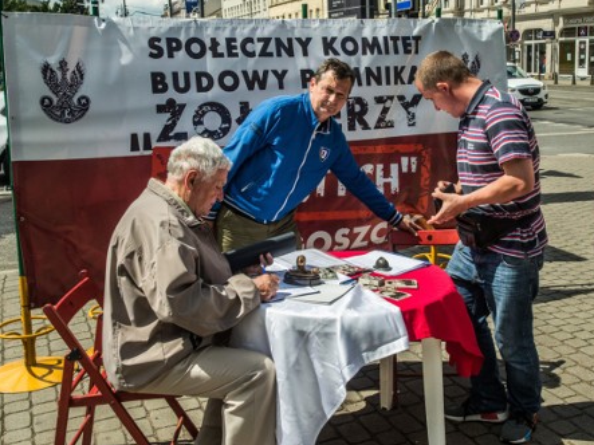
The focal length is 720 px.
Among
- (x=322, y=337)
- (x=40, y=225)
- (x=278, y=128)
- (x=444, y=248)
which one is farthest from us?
(x=444, y=248)

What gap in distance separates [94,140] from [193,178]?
2.07 m

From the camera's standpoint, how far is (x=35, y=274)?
4788 mm

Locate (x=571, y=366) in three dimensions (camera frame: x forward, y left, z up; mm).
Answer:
(4594, -1786, -937)

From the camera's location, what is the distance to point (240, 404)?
9.98 ft

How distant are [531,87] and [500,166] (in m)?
24.3

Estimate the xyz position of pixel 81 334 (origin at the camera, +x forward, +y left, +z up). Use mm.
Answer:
(5657, 1655, -862)

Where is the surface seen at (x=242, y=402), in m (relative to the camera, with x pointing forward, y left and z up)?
(3.04, 0.23, -0.76)

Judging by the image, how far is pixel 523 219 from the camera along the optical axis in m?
3.49

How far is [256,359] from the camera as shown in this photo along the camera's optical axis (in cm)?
308

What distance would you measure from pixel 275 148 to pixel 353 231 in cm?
202

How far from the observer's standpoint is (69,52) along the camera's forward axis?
474cm

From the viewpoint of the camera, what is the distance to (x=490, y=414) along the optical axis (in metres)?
3.85

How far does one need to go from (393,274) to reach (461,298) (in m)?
0.35

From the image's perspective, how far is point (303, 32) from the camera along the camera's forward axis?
545 centimetres

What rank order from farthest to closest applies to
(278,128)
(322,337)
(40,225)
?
(40,225), (278,128), (322,337)

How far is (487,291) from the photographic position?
3.63m

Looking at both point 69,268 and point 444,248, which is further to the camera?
point 444,248

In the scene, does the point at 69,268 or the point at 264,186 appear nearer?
the point at 264,186

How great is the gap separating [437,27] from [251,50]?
1554 mm

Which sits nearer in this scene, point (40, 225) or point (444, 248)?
point (40, 225)

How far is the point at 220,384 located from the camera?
3057 mm

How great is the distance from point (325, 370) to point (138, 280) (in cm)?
85
